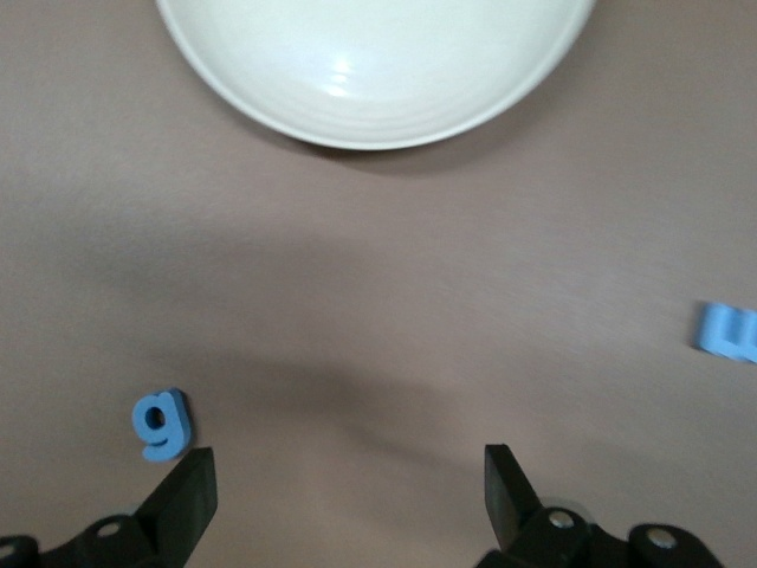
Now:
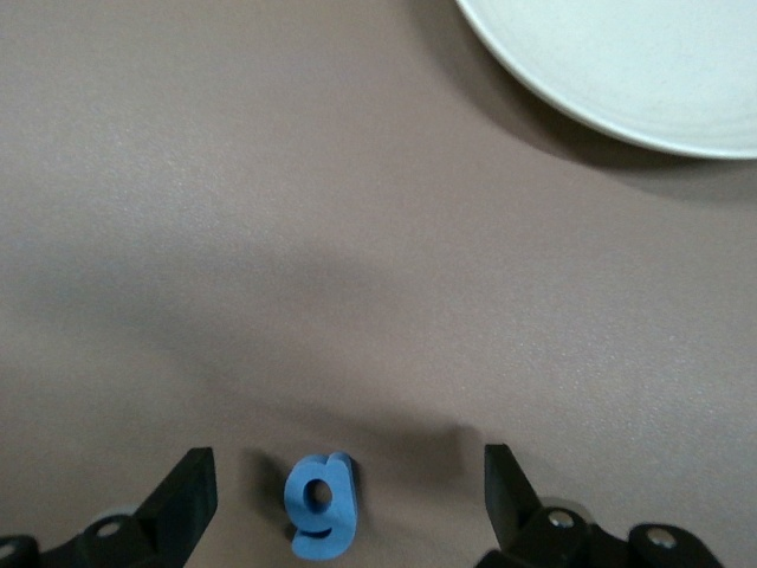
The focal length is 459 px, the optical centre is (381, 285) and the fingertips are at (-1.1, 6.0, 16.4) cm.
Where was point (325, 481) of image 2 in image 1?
[159, 408]
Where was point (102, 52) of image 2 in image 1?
out of view
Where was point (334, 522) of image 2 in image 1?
[168, 435]
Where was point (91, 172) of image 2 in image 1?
out of view
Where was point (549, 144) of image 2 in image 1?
[292, 145]
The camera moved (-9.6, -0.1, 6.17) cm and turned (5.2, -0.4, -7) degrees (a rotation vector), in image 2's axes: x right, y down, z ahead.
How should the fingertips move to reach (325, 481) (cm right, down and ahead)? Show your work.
Match in image 1: (159, 408)
Lens distortion: small
With the camera's turn undone = (159, 408) rotated by (-5.2, 0.4, 7) degrees = (141, 424)
Disparity in x = 141 - 325 = -184 px
Pixels from centre = 141 - 381 = -240 px
Depth = (focal length * move right - pixels from centre * move ahead) / disparity = (459 * (-9.6) - (-240) * 6.17) / (-184) = (-4406.4 - (-1480.8)) / (-184) = -2925.6 / (-184) = 15.9 cm
Right of the camera = (x - centre x) * depth / focal length = (325 - 381) * 15.9 / 459 = -1.9 cm
Down from the camera = (y - centre y) * depth / focal length = (481 - 285) * 15.9 / 459 = 6.8 cm
Offset = (right, down, depth) - fingertips = (-1.9, 6.8, 15.9) - (-1.1, 6.0, 16.4) = (-0.8, 0.8, -0.5) cm
Is that point where the fingertips would close? yes
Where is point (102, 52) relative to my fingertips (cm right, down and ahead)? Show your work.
Match in image 1: out of view, so can't triangulate
Depth: about 18.1 cm
Right of the camera = (x - centre x) * depth / focal length = (102 - 381) * 18.1 / 459 = -11.0 cm
Down from the camera = (y - centre y) * depth / focal length = (52 - 285) * 18.1 / 459 = -9.2 cm
Offset = (right, down, depth) - fingertips = (-11.0, -9.2, 18.1) - (-1.1, 6.0, 16.4) = (-9.9, -15.2, 1.7) cm
Is that point where the fingertips would close? no
